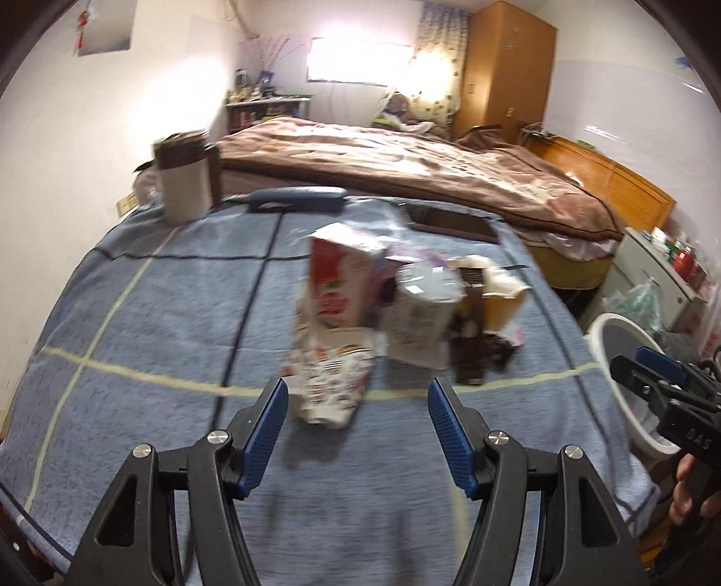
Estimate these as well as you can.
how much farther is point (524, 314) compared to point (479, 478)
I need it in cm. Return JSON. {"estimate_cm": 19.9}
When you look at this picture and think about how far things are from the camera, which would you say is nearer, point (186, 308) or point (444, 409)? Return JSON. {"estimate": "point (444, 409)"}
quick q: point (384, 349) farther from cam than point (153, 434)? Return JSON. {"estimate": true}
